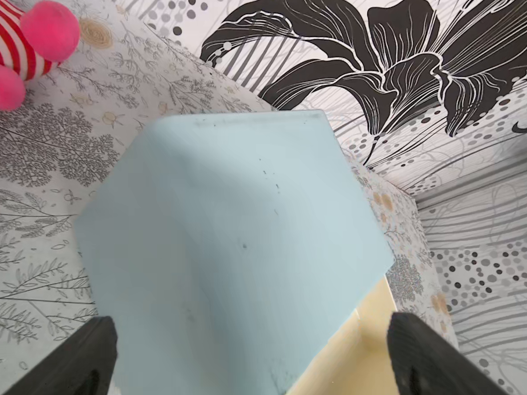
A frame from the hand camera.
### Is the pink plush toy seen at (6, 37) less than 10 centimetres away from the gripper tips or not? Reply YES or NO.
NO.

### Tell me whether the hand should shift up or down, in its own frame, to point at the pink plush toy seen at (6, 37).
Up.

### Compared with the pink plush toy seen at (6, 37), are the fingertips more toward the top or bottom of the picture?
Bottom.

